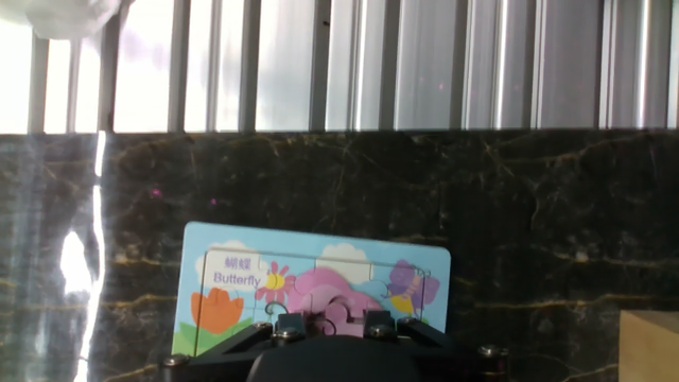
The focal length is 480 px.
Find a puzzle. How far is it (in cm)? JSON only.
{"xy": [260, 274], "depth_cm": 26.4}
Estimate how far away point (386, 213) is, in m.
0.269
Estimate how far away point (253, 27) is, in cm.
27.4
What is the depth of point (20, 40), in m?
0.273
